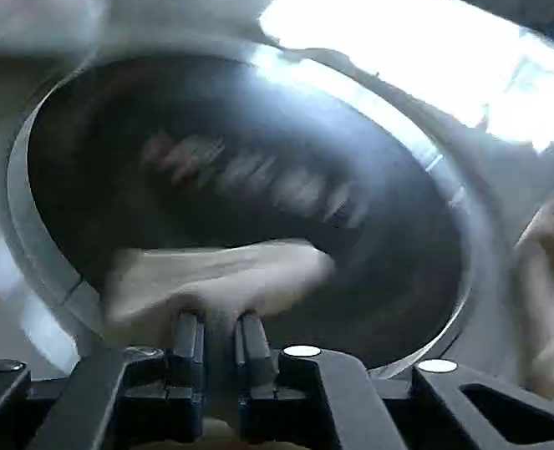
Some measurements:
| pixel <332, 308> depth estimate (mm) | 269 |
| pixel <48, 167> rearward offset from pixel <432, 391> (mm) | 177 |
| pixel <8, 111> → pixel <25, 178> length (mm) | 47 |
| dist pixel <48, 167> to pixel <432, 391> (mm) | 224 |
| pixel <331, 326> to pixel <332, 308> straight line (mm) | 11 |
| pixel <184, 83> camera range (mm) | 347 |
| viewer distance to pixel <331, 326> (mm) | 260 |
| pixel <25, 178> depth estimate (mm) | 261 |
